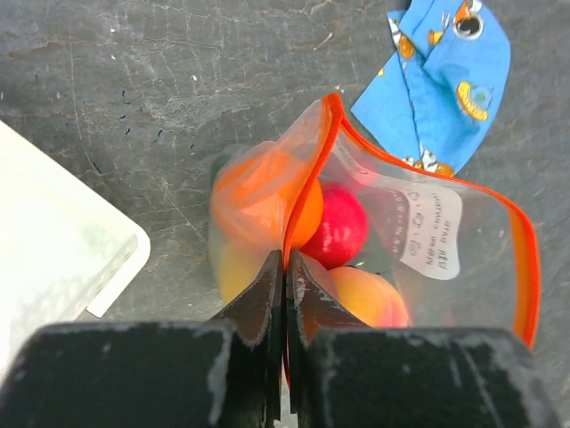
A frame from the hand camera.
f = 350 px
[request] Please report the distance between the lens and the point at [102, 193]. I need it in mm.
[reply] The point at [102, 193] sits about 310 mm away.
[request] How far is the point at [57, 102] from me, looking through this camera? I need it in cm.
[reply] Depth: 29.5 cm.
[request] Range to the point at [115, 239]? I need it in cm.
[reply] 31.3 cm or so.
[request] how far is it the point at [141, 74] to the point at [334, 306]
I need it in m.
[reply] Close to 0.316 m.
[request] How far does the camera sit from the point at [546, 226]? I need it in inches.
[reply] It's about 21.9 in away.
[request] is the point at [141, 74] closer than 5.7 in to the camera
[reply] No.
